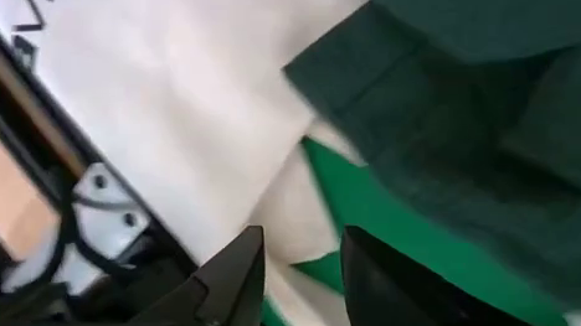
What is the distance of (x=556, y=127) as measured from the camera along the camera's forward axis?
0.491 feet

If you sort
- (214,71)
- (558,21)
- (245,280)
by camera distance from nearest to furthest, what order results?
(245,280), (558,21), (214,71)

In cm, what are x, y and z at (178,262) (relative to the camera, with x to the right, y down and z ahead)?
(-6.6, 5.8, 22.9)

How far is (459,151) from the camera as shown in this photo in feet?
0.546

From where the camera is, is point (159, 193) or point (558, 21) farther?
point (159, 193)

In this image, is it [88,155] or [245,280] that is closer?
[245,280]

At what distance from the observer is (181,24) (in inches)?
7.82

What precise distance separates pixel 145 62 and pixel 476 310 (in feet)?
0.649

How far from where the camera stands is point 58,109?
0.841 ft

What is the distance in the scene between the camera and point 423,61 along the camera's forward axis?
168 mm

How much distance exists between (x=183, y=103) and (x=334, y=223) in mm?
104

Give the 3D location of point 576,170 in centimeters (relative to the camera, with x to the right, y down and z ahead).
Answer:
(9.9, 0.3, 14.8)

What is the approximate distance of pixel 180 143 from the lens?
216 millimetres

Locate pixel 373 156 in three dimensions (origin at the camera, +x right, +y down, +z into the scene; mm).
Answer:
(34, -2, 174)

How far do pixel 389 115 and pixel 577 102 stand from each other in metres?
0.062

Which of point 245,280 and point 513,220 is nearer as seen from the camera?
point 245,280

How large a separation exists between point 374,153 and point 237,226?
0.085 metres

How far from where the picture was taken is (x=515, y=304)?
19.7cm

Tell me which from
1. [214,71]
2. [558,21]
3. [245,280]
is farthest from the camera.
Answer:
[214,71]

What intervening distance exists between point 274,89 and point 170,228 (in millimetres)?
106

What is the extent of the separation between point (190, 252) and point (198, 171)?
0.053 meters

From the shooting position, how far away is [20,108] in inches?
10.84

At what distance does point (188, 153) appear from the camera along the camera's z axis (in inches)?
8.49
